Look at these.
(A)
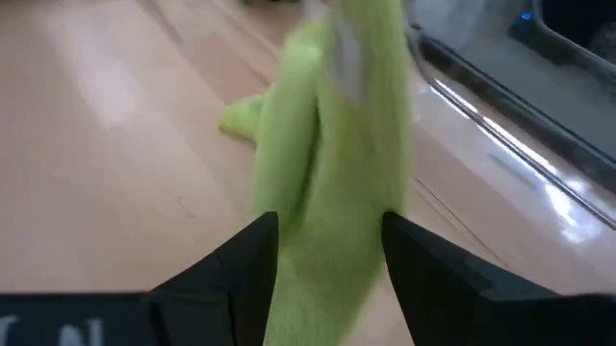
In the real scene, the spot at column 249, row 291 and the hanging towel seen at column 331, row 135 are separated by 6.1 cm, point to point.
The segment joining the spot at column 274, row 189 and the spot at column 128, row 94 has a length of 20.3 cm.
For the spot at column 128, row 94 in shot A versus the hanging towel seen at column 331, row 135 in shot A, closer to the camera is the hanging towel seen at column 331, row 135 in shot A.
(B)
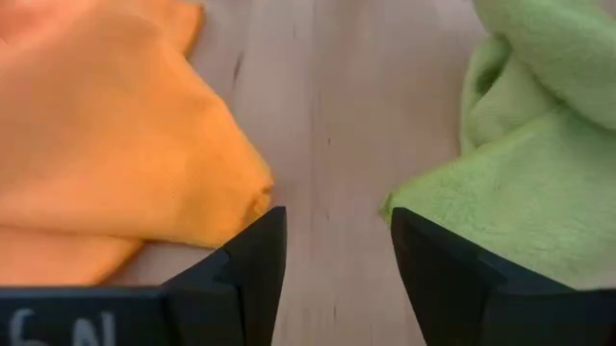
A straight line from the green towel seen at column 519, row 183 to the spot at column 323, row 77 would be 13.2 cm long.
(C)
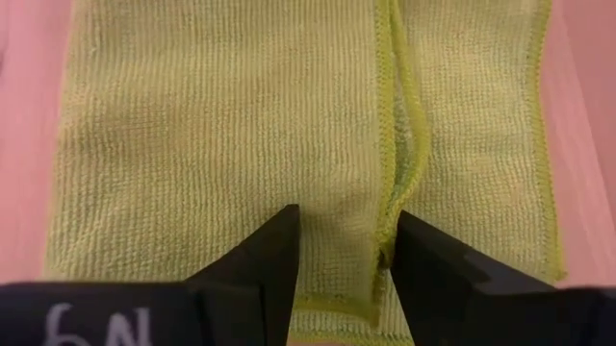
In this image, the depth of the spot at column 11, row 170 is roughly 11.4 cm.
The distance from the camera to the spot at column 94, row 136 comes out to 11.3 cm.
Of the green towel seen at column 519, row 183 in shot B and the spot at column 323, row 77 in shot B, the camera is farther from the spot at column 323, row 77 in shot B.
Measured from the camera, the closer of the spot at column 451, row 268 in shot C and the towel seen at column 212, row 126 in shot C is the spot at column 451, row 268 in shot C.
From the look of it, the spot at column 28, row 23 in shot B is 16.9 cm from the camera.
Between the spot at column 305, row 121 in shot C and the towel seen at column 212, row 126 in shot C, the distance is 3.5 cm.
